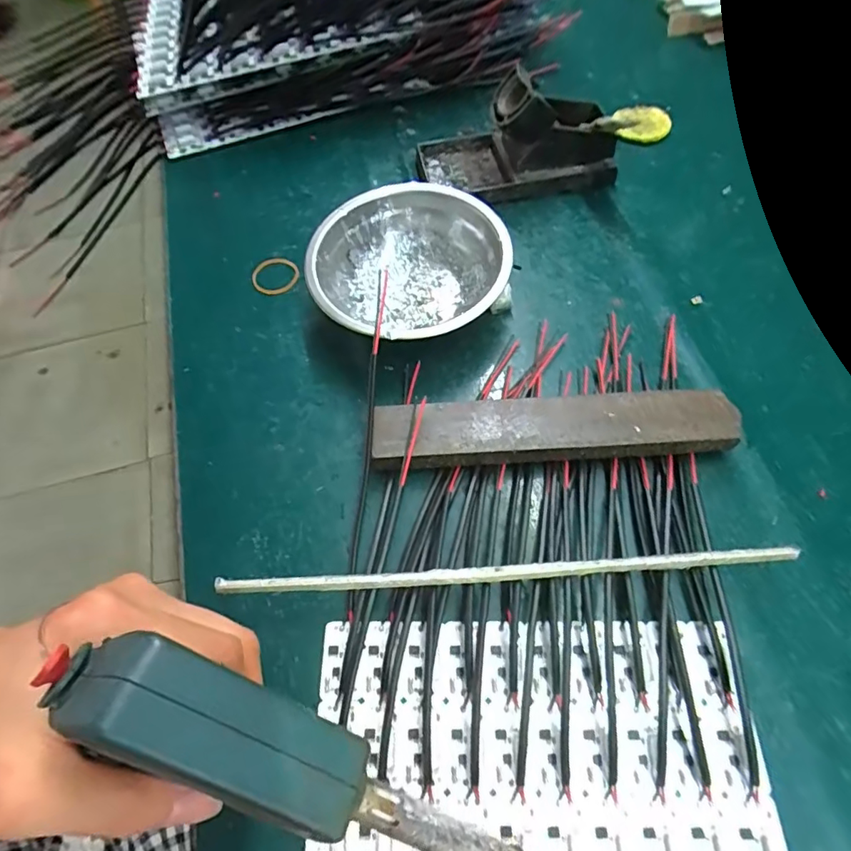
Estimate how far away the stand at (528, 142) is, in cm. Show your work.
Endpoints: (416, 167), (615, 137)
True size ≈ 15.6 cm
Size in pixels = √((615 - 416)² + (167 - 137)²) = 201 px
Focal length ≈ 520 px
Depth = focal length · true size / size in pixels = 520 · 15.6 / 201 = 40.4 cm
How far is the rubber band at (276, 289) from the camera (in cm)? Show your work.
Endpoints: (251, 276), (299, 276)
True size ≈ 3.6 cm
Size in pixels = 299 - 251 = 48 px
Depth = focal length · true size / size in pixels = 520 · 3.6 / 48 = 39.0 cm
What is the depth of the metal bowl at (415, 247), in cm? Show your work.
Endpoints: (304, 259), (513, 259)
True size ≈ 13.8 cm
Size in pixels = 513 - 304 = 209 px
Depth = focal length · true size / size in pixels = 520 · 13.8 / 209 = 34.3 cm
